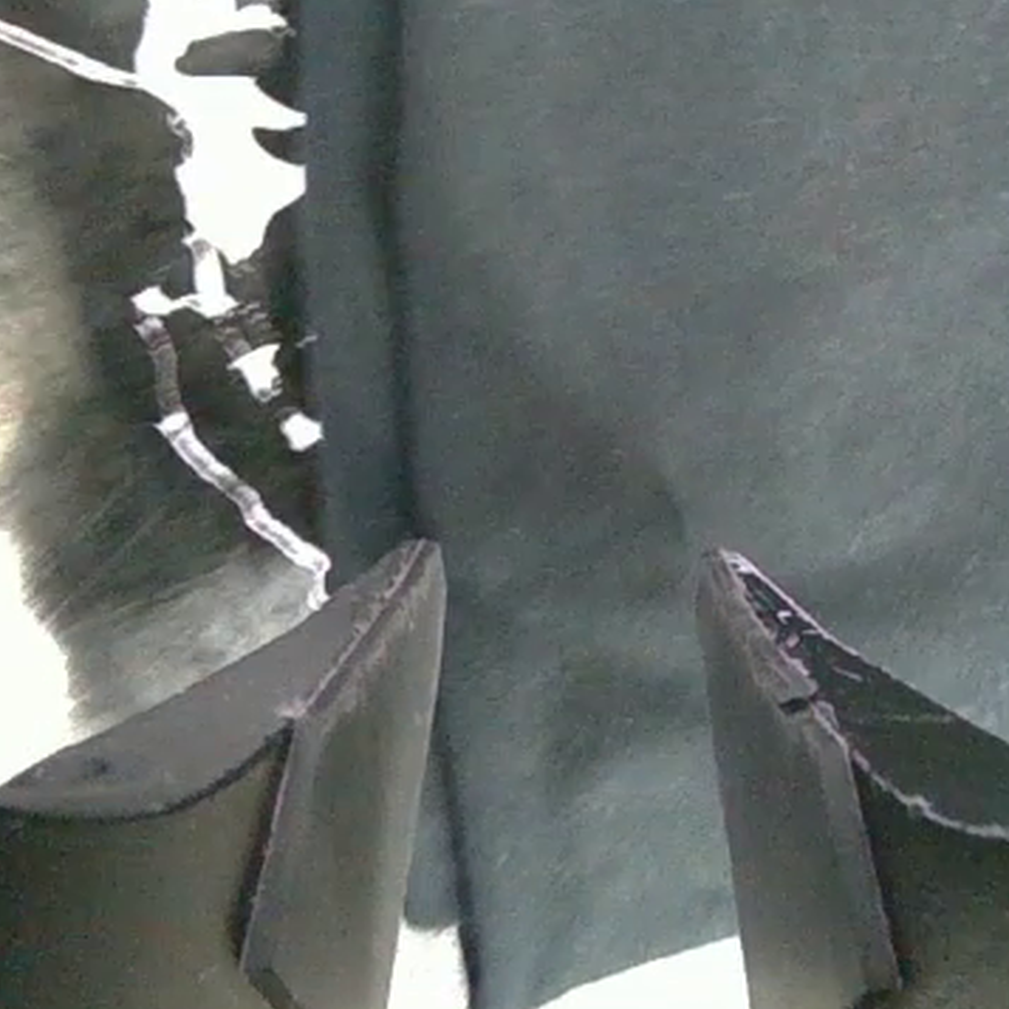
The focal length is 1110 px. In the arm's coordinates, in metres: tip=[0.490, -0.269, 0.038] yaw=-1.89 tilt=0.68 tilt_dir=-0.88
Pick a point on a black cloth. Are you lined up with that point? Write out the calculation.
Black cloth: pixel (894, 170)
Spot straight below the gripper: (534, 537)
Gap right in the picture: about 0.055 m
Gap up in the picture: about 0.052 m
Picture right, in the arm's axes = (cos(yaw), sin(yaw)) = (cos(-1.89), sin(-1.89)) = (-0.314, -0.949)
Picture up, in the arm's axes = (-sin(yaw), cos(yaw)) = (0.949, -0.314)
Move = gap right * picture right + gap up * picture up = 0.055 * (-0.314, -0.949) + 0.052 * (0.949, -0.314) = (0.032, -0.069) m
Target = tip + move = (0.490, -0.269) + (0.032, -0.069) = (0.522, -0.338) m
Distance to move = sqrt(0.032^2 + (-0.069)^2) = 0.076 m
Lined up (within 0.02 m)? 0.076 >= 0.02, so no
